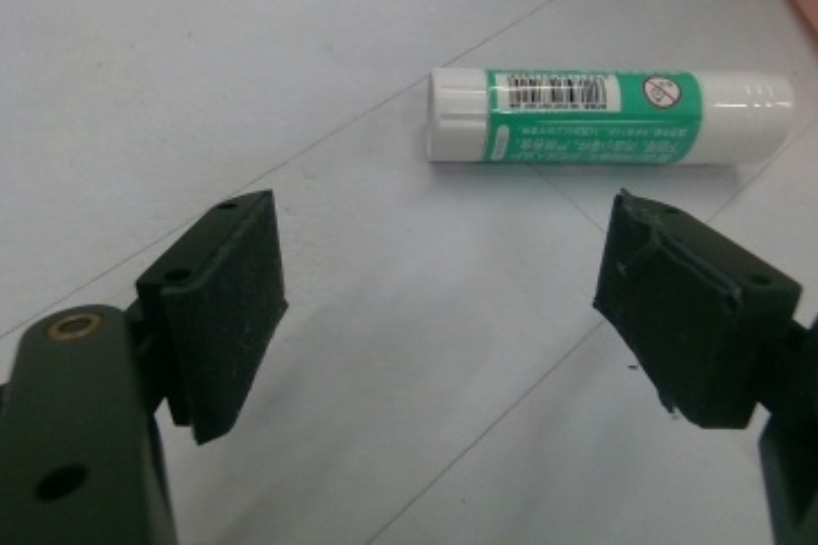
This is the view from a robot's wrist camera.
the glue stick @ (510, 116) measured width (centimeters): 2.3
